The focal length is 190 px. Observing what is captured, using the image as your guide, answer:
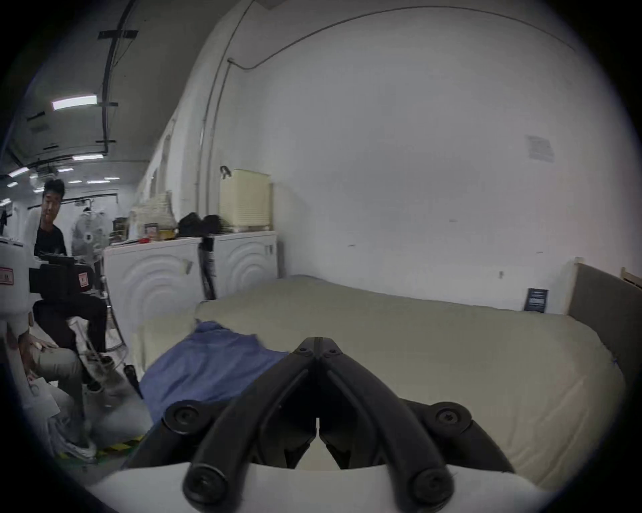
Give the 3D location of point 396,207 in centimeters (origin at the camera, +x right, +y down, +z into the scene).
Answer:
(45.5, -29.8, 107.4)

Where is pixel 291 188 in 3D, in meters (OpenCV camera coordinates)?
(-0.251, -0.574, 1.507)

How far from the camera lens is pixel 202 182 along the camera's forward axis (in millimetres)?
1617

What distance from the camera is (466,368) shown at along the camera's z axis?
15.37 inches

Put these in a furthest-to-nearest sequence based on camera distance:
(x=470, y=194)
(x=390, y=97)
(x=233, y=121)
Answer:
1. (x=233, y=121)
2. (x=390, y=97)
3. (x=470, y=194)

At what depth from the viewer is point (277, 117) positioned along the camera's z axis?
58.95 inches

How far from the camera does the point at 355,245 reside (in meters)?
1.255

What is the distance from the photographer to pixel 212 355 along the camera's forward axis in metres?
0.472

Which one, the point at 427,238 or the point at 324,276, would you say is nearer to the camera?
the point at 427,238

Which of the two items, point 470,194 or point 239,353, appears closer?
point 239,353

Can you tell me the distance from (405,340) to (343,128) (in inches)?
53.81

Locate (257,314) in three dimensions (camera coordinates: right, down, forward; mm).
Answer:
(-284, 256, 796)

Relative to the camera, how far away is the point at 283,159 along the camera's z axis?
1.516 m

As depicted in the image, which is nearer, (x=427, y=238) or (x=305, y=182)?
(x=427, y=238)

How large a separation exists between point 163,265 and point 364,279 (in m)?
1.210

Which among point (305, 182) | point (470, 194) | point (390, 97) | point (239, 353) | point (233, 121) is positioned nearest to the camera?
point (239, 353)

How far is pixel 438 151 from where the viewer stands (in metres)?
0.869

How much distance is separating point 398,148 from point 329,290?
992 millimetres

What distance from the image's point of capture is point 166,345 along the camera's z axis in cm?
47.8

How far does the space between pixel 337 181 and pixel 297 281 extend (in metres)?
0.755

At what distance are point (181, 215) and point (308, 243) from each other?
128.6 centimetres

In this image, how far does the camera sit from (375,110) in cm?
102.1

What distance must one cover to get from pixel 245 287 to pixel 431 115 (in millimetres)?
1677
